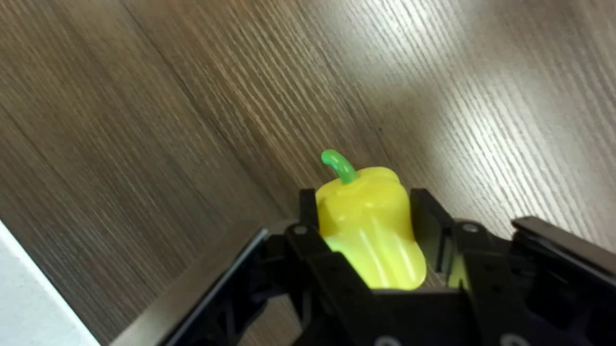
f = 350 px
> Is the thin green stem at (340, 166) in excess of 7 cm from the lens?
Yes.
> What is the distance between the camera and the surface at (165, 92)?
About 20.1 cm.
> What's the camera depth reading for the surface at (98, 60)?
About 20.1 cm.
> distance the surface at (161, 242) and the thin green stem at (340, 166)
About 12.4 cm.
